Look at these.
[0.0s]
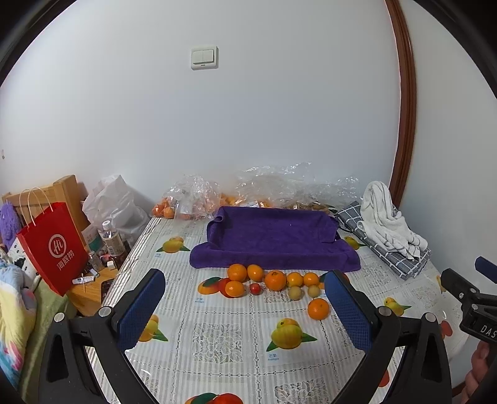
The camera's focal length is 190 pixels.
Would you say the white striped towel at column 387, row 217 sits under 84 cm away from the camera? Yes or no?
Yes
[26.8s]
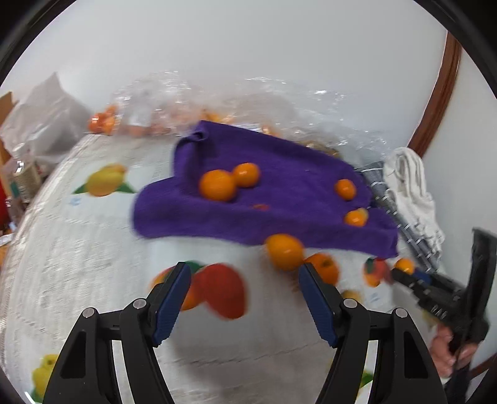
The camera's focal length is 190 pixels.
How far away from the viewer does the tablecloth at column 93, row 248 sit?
Maybe 13.4 cm.
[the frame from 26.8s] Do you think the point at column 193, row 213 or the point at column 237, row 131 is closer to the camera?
The point at column 193, row 213.
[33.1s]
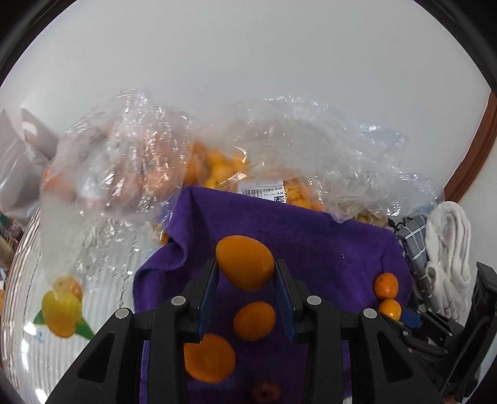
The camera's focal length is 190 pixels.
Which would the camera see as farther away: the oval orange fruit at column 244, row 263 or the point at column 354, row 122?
The point at column 354, row 122, it's more distant.
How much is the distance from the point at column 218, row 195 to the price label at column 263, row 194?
The distance is about 5.5 cm.
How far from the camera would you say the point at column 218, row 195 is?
Its depth is about 19.4 cm.
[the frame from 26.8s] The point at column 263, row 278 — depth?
It's roughly 17.2 cm from the lens.
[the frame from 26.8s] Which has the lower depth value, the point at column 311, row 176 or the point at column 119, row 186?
The point at column 119, row 186 sits closer.
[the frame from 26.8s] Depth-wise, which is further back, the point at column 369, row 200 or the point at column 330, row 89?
The point at column 330, row 89 is more distant.
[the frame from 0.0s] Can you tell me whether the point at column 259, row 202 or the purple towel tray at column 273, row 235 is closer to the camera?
The purple towel tray at column 273, row 235, I think.
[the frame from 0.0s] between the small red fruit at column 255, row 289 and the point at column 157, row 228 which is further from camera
I think the point at column 157, row 228.
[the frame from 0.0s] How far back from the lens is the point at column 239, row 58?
46.0 cm, roughly.
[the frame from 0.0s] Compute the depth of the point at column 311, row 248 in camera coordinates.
Its depth is about 46.0 cm.
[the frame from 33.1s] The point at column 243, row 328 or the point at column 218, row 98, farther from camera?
My answer is the point at column 218, row 98.
